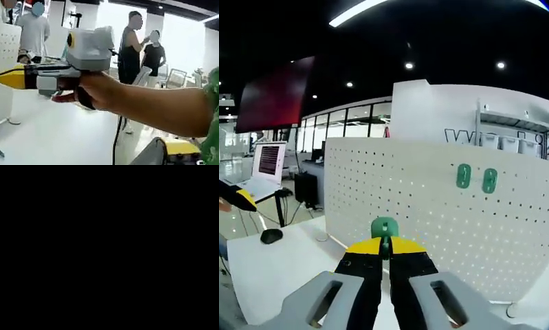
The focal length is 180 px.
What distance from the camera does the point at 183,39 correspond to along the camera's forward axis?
554.7 cm

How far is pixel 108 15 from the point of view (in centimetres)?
545.2

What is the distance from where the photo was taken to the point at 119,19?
17.895 feet

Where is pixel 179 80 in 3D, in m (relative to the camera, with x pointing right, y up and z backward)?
(1.768, -0.005, -4.218)

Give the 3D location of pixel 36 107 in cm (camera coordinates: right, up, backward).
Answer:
(-35.5, -12.8, -83.3)

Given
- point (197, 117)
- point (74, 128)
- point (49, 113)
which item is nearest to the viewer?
point (197, 117)

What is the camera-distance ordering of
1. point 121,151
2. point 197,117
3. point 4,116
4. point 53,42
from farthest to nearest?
point 53,42, point 121,151, point 4,116, point 197,117

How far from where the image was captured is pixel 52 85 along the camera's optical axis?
256mm

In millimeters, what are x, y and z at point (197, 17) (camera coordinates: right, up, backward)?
(3223, 2033, -5417)

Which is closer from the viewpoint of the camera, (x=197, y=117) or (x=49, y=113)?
(x=197, y=117)

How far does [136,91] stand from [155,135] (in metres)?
2.66

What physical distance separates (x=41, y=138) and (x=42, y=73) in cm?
40.4

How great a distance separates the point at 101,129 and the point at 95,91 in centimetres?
52.4

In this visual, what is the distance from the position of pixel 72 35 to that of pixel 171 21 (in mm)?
5981

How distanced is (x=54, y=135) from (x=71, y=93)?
34.5cm

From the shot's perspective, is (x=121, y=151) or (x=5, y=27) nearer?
(x=5, y=27)

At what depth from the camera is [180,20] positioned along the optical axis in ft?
18.02

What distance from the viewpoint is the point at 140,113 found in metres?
0.30

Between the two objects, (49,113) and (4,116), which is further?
(49,113)

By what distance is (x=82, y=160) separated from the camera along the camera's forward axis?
1.713 feet

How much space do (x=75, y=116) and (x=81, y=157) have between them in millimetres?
334

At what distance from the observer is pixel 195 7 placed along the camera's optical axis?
4.63 meters

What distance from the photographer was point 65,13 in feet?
6.73
